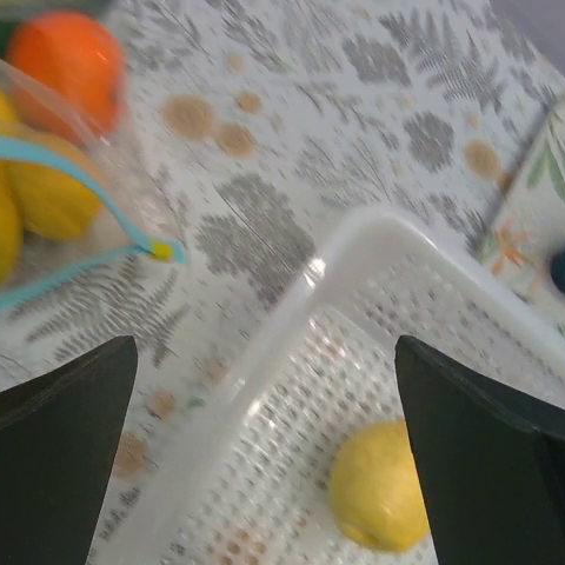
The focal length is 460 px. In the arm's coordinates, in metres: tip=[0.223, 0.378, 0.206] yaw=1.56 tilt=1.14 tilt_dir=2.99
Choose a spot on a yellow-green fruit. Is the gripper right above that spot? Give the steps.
Yellow-green fruit: pixel (374, 485)
Going straight down, the gripper lands at: (188, 377)
Gap right in the picture ≈ 0.112 m
Gap up in the picture ≈ -0.067 m
Picture right, in the arm's axes = (cos(yaw), sin(yaw)) = (cos(1.56), sin(1.56)) = (0.011, 1.000)
Picture up, in the arm's axes = (-sin(yaw), cos(yaw)) = (-1.000, 0.011)
Move = gap right × picture right + gap up × picture up = 0.112 × (0.011, 1.000) + (-0.067) × (-1.000, 0.011) = (0.068, 0.111) m
New position = tip + move = (0.223, 0.378) + (0.068, 0.111) = (0.291, 0.489) m
Length of the move = √(0.068² + 0.111²) = 0.130 m
Lined up (within 0.02 m)? 0.130 ≥ 0.02, so no
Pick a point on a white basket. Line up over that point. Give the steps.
White basket: pixel (240, 485)
Going straight down, the gripper lands at: (188, 377)
Gap right in the picture ≈ 0.040 m
Gap up in the picture ≈ -0.074 m
Picture right, in the arm's axes = (cos(yaw), sin(yaw)) = (cos(1.56), sin(1.56)) = (0.011, 1.000)
Picture up, in the arm's axes = (-sin(yaw), cos(yaw)) = (-1.000, 0.011)
Move = gap right × picture right + gap up × picture up = 0.040 × (0.011, 1.000) + (-0.074) × (-1.000, 0.011) = (0.074, 0.039) m
New position = tip + move = (0.223, 0.378) + (0.074, 0.039) = (0.297, 0.417) m
Length of the move = √(0.074² + 0.039²) = 0.084 m
Lined up to begin with (within 0.02 m)? 0.084 ≥ 0.02, so no
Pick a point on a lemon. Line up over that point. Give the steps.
Lemon: pixel (60, 206)
Going straight down, the gripper lands at: (188, 377)
Gap right in the picture ≈ -0.086 m
Gap up in the picture ≈ 0.091 m
Picture right, in the arm's axes = (cos(yaw), sin(yaw)) = (cos(1.56), sin(1.56)) = (0.011, 1.000)
Picture up, in the arm's axes = (-sin(yaw), cos(yaw)) = (-1.000, 0.011)
Move = gap right × picture right + gap up × picture up = -0.086 × (0.011, 1.000) + 0.091 × (-1.000, 0.011) = (-0.092, -0.085) m
New position = tip + move = (0.223, 0.378) + (-0.092, -0.085) = (0.131, 0.293) m
Length of the move = √((-0.092)² + (-0.085)²) = 0.125 m
Lined up to begin with (within 0.02 m)? 0.125 ≥ 0.02, so no
